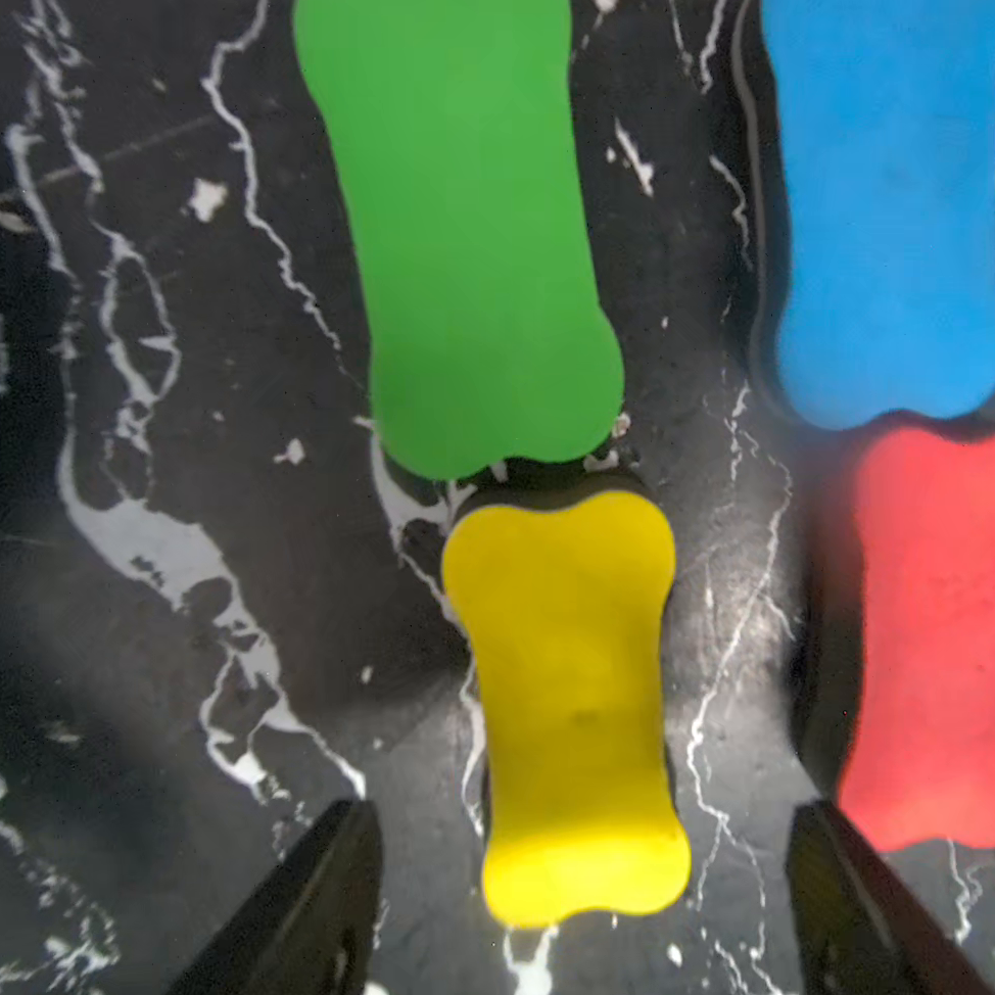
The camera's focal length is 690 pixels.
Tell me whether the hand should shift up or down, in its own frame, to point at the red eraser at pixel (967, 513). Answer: up
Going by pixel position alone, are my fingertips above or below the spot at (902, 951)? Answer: above
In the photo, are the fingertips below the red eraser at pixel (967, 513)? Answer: yes
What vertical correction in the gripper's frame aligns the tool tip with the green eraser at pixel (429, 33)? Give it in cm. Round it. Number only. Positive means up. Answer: 9
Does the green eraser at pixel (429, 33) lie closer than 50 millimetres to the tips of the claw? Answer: no
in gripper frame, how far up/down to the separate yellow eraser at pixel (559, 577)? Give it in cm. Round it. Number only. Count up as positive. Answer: 2
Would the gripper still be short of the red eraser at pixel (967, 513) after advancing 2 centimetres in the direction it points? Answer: yes
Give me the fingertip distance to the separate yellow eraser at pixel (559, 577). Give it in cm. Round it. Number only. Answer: 4
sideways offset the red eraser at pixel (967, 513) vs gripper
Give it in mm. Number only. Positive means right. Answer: 62
